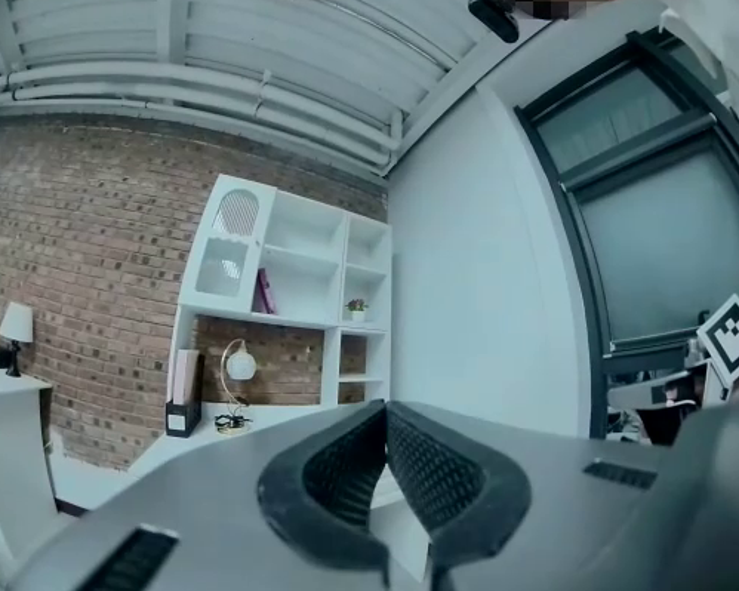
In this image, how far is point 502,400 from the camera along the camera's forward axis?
0.729 meters

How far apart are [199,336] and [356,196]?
1.451m

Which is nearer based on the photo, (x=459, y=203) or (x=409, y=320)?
(x=459, y=203)

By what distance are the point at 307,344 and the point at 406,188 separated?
4.342ft

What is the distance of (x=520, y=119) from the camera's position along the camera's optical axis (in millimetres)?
984

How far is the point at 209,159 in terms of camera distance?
3.881ft

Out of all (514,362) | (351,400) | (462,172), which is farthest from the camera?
(351,400)

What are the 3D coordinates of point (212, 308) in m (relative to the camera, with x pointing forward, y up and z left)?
(0.830, -0.058, 0.651)

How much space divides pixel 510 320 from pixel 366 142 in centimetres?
150.4

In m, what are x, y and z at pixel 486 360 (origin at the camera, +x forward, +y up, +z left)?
(0.830, -0.270, -0.475)

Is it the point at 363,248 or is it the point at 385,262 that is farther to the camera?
the point at 363,248

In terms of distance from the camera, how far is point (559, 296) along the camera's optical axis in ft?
1.996

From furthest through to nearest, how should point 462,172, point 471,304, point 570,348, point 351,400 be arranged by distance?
point 351,400 > point 462,172 > point 471,304 > point 570,348

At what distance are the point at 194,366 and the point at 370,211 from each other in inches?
61.32

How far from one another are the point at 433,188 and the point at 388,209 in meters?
0.557

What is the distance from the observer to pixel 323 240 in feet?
4.472

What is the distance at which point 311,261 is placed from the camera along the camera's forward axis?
113.0 cm

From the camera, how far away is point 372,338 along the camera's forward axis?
132.4 centimetres

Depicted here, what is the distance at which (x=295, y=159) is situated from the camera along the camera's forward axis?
1503mm

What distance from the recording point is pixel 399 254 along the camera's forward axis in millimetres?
1556

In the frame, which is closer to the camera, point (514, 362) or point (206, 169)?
point (514, 362)

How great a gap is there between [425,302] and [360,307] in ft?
1.198

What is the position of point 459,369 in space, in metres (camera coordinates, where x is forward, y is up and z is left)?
(0.943, -0.339, -0.406)
